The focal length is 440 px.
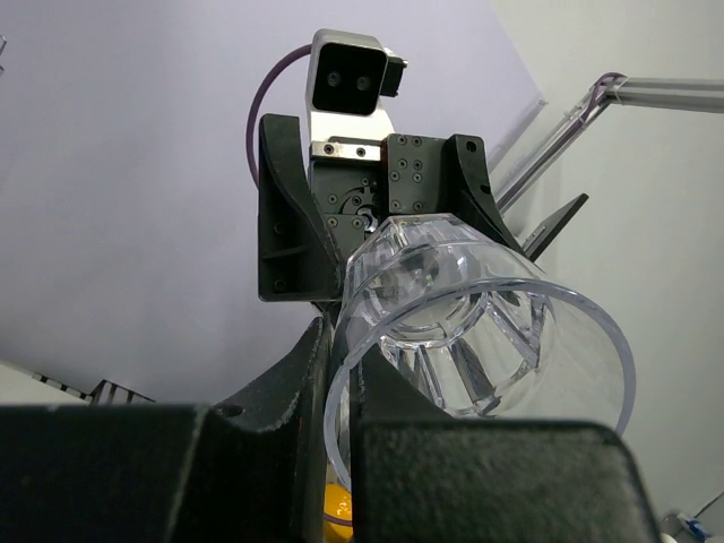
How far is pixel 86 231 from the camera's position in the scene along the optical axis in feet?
2.017

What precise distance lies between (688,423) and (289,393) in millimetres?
1966

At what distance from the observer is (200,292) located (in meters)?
0.706

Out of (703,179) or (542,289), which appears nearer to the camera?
(542,289)

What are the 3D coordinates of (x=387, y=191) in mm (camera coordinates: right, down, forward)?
(16, -49, 263)

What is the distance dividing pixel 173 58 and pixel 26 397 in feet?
1.624

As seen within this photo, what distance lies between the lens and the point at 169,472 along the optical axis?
31 mm

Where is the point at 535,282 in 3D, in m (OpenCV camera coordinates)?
(0.048, 0.002, 0.122)

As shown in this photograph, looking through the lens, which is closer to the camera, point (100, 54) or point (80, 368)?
point (100, 54)

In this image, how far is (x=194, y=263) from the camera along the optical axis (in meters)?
0.683

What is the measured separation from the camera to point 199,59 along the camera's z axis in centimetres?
57.6

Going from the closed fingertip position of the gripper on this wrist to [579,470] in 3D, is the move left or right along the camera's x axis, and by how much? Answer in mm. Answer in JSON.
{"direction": "right", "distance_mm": 22}

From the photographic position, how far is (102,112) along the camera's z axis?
0.564 meters

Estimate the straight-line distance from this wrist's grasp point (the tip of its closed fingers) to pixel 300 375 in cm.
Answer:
5.6

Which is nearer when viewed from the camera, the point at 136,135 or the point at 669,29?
the point at 136,135

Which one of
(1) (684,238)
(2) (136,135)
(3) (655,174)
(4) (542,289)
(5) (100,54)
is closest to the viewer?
(4) (542,289)

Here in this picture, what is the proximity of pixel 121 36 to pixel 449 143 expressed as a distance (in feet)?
1.600

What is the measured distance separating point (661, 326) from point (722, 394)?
1.928 feet

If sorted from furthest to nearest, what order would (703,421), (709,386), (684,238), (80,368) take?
(703,421), (709,386), (684,238), (80,368)

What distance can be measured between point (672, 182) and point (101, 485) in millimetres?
1256

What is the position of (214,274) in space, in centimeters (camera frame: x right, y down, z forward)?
(-23.1, 0.0, 70.1)

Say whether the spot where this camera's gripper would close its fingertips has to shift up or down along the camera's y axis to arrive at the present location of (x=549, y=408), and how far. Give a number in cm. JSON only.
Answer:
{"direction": "down", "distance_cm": 3.3}

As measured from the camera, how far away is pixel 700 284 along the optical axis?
1.227m

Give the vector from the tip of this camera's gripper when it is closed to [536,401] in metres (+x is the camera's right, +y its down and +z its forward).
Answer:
(0.073, 0.030, 0.017)

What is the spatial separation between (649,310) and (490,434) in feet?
4.618

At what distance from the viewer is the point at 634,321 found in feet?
3.935

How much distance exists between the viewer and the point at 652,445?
60.82 inches
